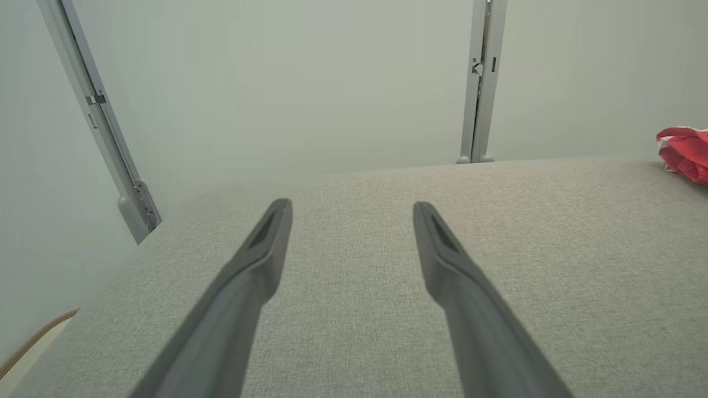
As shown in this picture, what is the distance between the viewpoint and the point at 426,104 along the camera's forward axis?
32.32 inches

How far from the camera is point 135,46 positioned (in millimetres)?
728

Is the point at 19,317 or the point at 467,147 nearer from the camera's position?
the point at 19,317

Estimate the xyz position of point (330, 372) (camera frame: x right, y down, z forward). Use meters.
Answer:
(-0.017, 0.127, 0.222)

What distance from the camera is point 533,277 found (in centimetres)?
27.9

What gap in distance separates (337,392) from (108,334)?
22.3 centimetres

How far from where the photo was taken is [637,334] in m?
0.23

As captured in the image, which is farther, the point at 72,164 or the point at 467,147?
the point at 467,147

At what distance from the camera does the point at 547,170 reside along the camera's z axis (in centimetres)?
47.0

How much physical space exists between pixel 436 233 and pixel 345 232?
0.879 feet

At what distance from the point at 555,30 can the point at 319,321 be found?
0.88m

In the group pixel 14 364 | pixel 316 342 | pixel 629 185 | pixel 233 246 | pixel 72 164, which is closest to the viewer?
pixel 316 342

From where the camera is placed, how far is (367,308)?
0.26 metres

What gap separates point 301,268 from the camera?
0.31m

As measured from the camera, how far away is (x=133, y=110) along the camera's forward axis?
31.70 inches

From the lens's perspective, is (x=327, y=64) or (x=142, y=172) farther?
(x=142, y=172)

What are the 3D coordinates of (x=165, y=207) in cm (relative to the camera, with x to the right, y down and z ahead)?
(-60.5, 2.8, 95.0)

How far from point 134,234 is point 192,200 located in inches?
18.61

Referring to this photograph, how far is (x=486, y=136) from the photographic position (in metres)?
0.86

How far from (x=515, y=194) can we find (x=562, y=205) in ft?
0.18

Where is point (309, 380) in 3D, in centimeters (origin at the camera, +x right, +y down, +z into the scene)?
(-3.2, 13.1, 21.8)

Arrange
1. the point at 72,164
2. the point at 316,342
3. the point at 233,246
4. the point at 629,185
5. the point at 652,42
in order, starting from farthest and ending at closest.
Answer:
the point at 652,42
the point at 72,164
the point at 629,185
the point at 233,246
the point at 316,342
